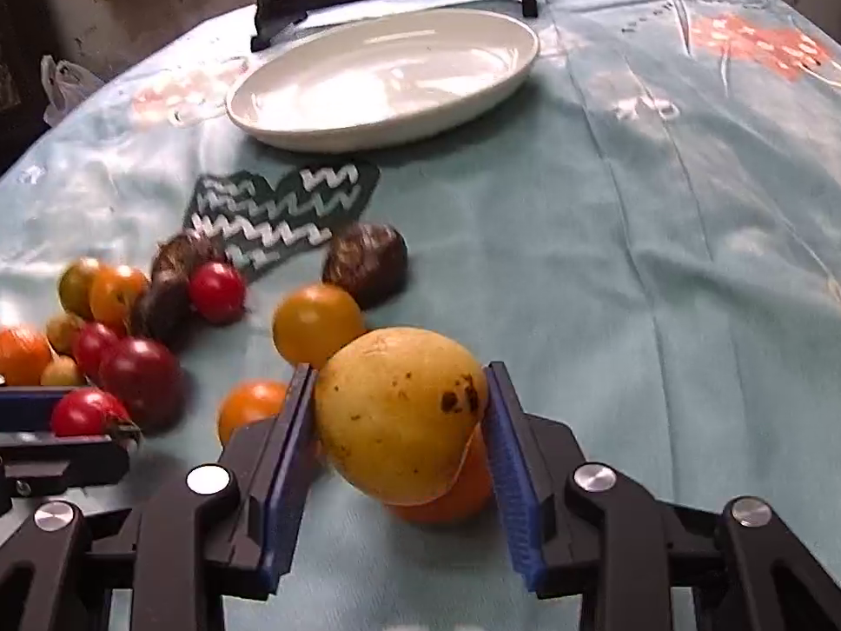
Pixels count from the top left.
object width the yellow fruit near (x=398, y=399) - 3.4 centimetres.
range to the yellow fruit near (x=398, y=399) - 10.0 centimetres.
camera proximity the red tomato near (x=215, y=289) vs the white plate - The red tomato.
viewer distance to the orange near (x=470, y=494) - 14.6 centimetres.
